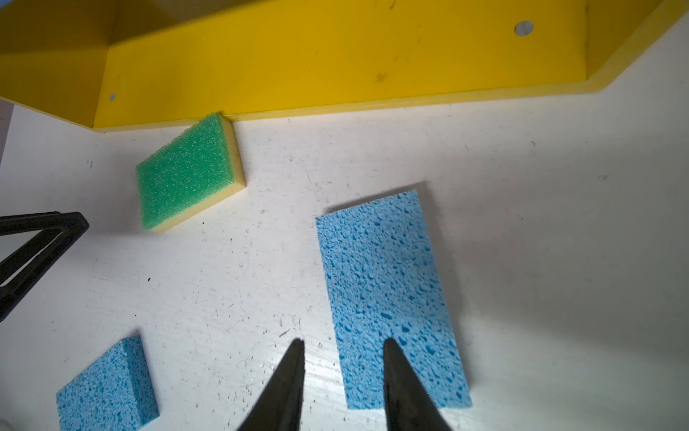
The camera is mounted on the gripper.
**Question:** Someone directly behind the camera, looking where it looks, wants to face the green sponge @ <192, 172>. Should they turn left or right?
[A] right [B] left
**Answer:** B

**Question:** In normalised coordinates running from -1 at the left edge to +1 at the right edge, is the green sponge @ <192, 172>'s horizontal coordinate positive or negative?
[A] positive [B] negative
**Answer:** B

